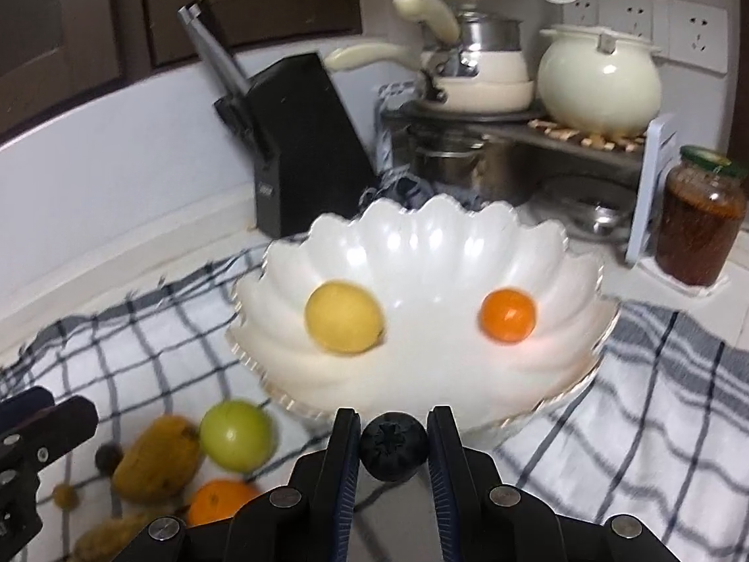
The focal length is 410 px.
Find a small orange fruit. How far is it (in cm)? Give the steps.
Pixel: (509, 316)
Endpoints: (478, 316), (537, 316)
Apparent span = 537 - 478 = 59 px
True span: about 4.7 cm
Distance = focal length * true span / apparent span = 410 * 4.7 / 59 = 32.7 cm
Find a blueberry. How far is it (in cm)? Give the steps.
Pixel: (393, 448)
Endpoints: (368, 423), (417, 470)
Apparent span = sqrt((417 - 368)^2 + (470 - 423)^2) = 68 px
True span: about 2.0 cm
Distance = focal length * true span / apparent span = 410 * 2.0 / 68 = 12.1 cm
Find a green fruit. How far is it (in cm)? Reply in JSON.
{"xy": [237, 433], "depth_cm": 22.7}
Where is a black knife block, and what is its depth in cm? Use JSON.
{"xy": [308, 143], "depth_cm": 44.8}
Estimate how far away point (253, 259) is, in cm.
44.5
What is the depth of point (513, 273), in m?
0.368
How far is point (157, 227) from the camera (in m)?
0.479
